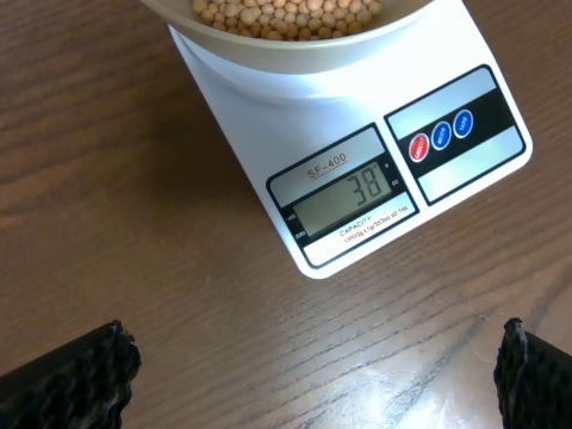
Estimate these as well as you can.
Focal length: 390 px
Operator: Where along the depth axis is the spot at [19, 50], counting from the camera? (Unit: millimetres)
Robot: 224 mm
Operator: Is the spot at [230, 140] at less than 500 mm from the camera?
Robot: yep
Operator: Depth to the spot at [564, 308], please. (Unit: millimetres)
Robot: 212 mm
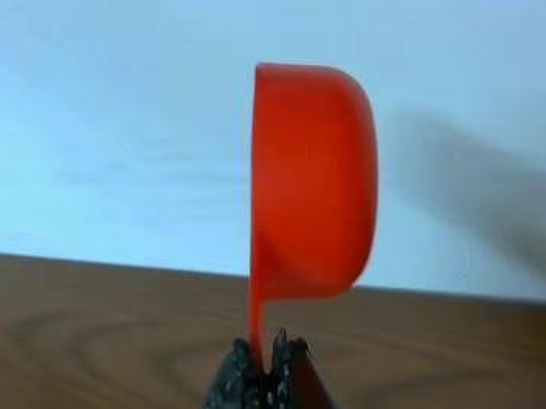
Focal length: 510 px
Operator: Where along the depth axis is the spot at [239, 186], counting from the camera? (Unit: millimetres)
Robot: 419 mm
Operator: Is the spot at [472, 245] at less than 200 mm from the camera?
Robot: nope
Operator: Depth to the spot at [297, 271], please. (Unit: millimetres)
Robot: 101 mm
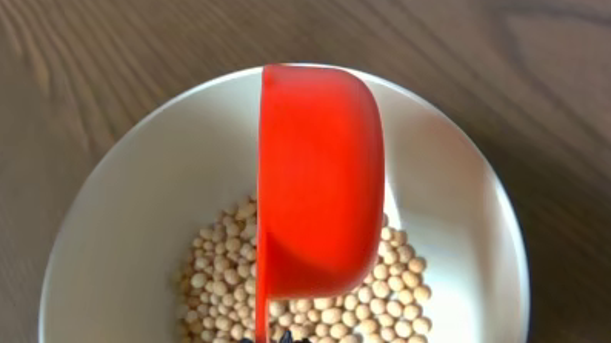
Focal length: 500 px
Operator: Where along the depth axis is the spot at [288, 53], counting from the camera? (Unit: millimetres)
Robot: 341 mm
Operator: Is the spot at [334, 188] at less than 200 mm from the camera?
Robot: yep
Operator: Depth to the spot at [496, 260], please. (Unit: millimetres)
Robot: 155 mm
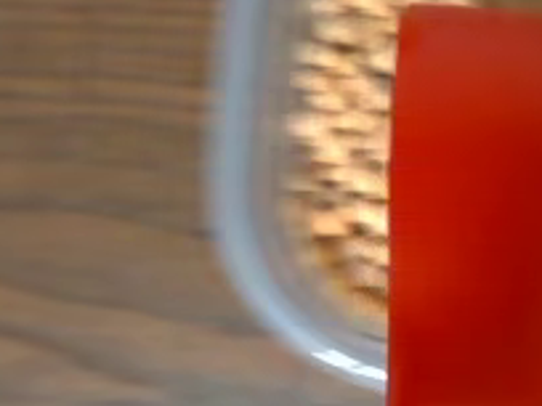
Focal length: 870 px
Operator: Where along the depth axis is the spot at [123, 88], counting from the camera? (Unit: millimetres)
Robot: 253 mm
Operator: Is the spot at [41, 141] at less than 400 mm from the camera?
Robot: yep
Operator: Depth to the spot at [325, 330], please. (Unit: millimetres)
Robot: 165 mm
